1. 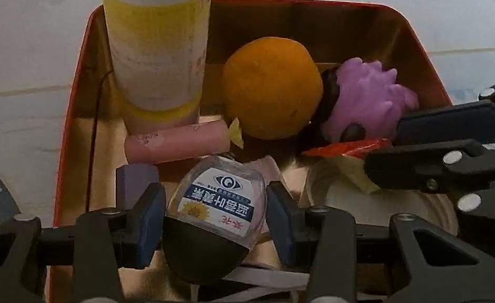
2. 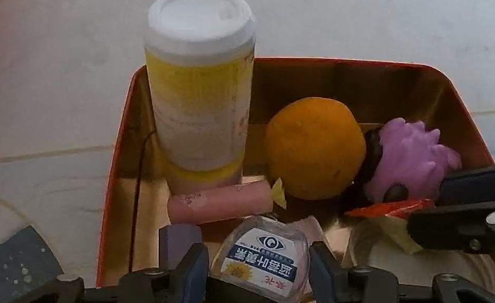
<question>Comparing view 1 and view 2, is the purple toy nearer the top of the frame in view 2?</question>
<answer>no</answer>
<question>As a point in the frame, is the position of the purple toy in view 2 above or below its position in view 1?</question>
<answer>below</answer>
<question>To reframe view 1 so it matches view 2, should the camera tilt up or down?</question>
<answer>up</answer>
